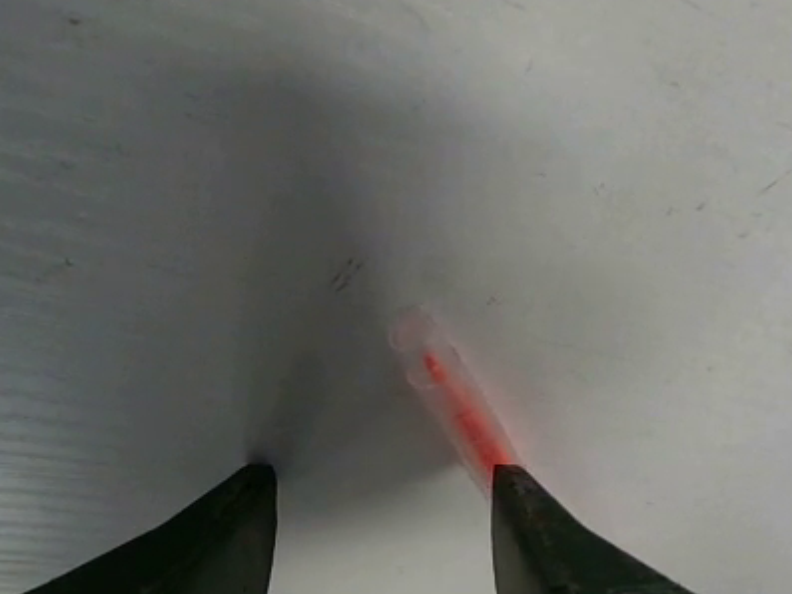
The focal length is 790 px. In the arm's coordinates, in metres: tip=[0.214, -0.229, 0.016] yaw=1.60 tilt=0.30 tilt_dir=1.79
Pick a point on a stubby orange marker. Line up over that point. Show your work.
Stubby orange marker: pixel (437, 375)
Where the gripper would land: (371, 457)
Offset right in the picture: about 0.013 m
Offset up in the picture: about 0.020 m
Picture right, in the arm's axes = (cos(yaw), sin(yaw)) = (cos(1.60), sin(1.60)) = (-0.029, 1.000)
Picture up, in the arm's axes = (-sin(yaw), cos(yaw)) = (-1.000, -0.029)
Move = offset right * picture right + offset up * picture up = 0.013 * (-0.029, 1.000) + 0.020 * (-1.000, -0.029) = (-0.020, 0.012) m
New position = tip + move = (0.214, -0.229) + (-0.020, 0.012) = (0.194, -0.217) m
Length of the move = sqrt((-0.020)^2 + 0.012^2) = 0.023 m
Lined up before the move (within 0.02 m)? 0.023 >= 0.02, so no
